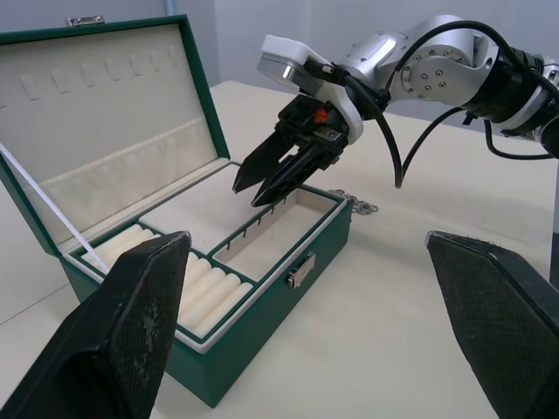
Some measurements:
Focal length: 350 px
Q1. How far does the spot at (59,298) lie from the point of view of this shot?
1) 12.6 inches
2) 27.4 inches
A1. 1) 12.6 inches

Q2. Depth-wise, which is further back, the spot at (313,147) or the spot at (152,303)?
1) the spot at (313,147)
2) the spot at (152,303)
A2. 1) the spot at (313,147)

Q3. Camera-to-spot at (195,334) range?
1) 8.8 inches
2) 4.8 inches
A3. 1) 8.8 inches

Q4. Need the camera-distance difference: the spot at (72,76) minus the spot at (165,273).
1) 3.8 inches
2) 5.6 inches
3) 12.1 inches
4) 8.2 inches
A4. 4) 8.2 inches

